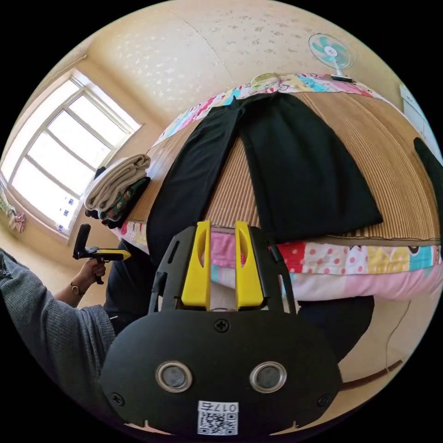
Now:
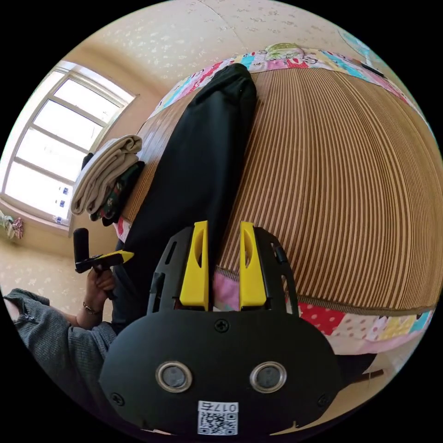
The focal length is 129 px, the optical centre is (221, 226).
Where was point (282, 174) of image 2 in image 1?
[241, 171]
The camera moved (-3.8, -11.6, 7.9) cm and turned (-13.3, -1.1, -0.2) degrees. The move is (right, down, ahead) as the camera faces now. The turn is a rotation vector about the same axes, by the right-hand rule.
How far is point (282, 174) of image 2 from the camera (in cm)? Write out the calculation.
Same point in image 1: (241, 171)
Lens distortion: too large to triangulate
Depth by eye ≈ 17.4 cm
